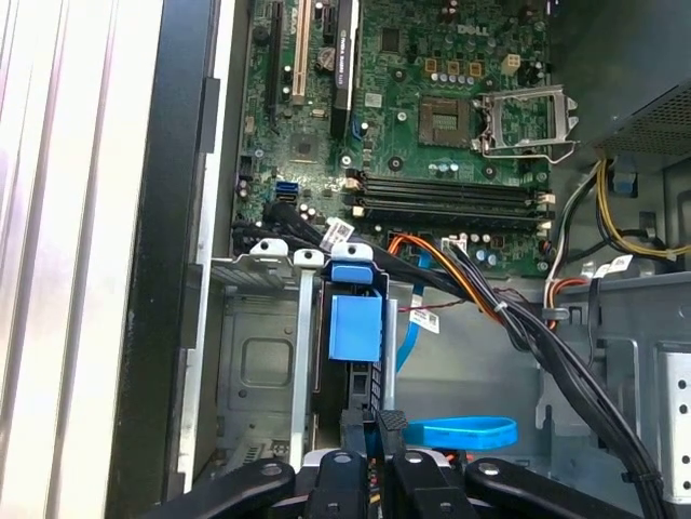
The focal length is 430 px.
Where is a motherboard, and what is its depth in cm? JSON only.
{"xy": [368, 119], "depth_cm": 33.7}
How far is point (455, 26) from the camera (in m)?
0.352
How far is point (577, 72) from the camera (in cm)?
32.3
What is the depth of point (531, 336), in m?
0.264
